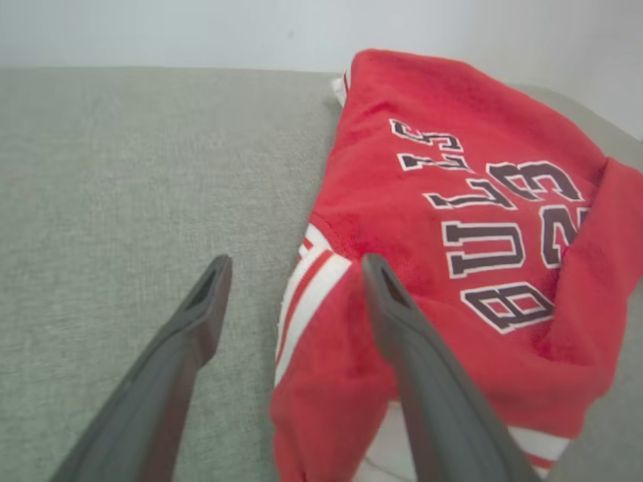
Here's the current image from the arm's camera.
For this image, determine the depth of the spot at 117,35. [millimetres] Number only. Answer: 422
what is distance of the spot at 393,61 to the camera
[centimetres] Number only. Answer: 26.2
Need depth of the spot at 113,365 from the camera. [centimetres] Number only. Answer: 12.5
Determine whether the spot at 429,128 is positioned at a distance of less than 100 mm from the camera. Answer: no
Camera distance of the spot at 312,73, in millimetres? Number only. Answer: 377
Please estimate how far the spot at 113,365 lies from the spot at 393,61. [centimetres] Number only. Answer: 27.5
